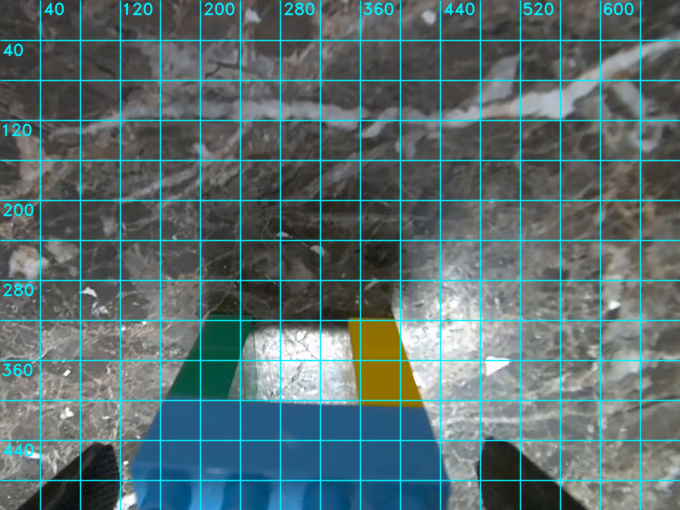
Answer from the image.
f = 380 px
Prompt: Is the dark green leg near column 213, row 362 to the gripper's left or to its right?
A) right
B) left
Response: B) left

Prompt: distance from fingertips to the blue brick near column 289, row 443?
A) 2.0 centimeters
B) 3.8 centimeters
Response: A) 2.0 centimeters

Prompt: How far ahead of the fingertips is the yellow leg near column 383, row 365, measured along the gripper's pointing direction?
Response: 1.5 centimeters

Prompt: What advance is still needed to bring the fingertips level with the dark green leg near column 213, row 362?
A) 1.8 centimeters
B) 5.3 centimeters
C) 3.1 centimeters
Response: A) 1.8 centimeters

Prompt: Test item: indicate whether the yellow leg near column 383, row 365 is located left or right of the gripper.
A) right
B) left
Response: A) right

